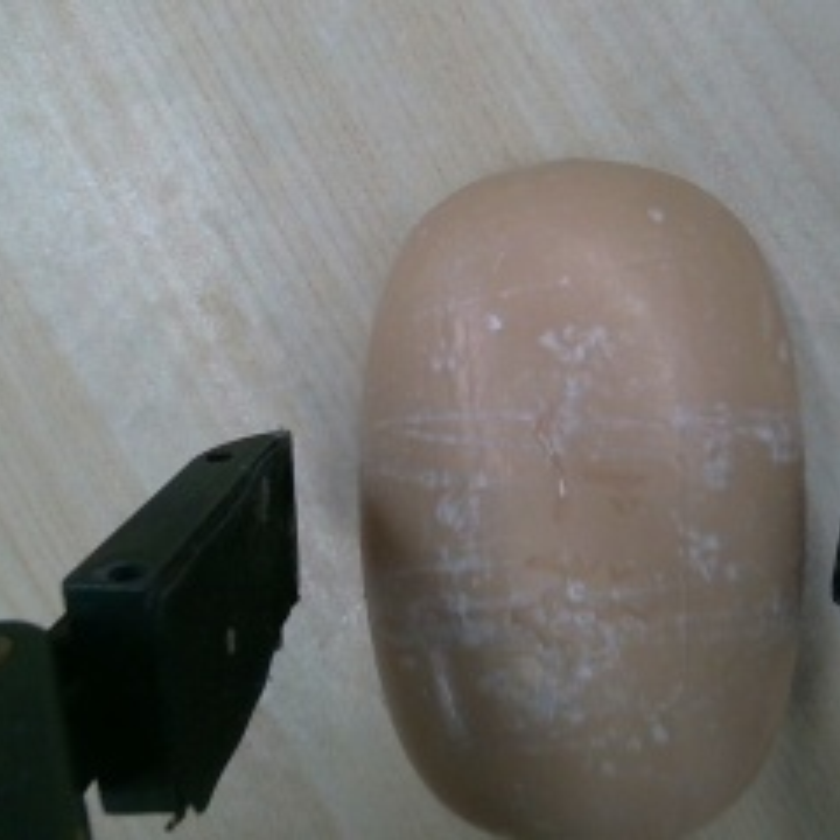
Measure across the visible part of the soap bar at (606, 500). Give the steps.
Actual size: about 5.5 cm
Opposite edges: (362, 500), (799, 500)
Apparent size = 799 - 362 = 437 px
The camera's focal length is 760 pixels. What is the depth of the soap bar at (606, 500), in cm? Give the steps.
Distance from the camera = focal length * actual size / apparent size = 760 * 5.5 / 437 = 9.6 cm
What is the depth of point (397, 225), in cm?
11.6
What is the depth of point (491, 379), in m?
0.093
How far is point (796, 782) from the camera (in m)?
0.120
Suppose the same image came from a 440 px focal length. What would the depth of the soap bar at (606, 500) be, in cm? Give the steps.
Distance from the camera = focal length * actual size / apparent size = 440 * 5.5 / 437 = 5.5 cm
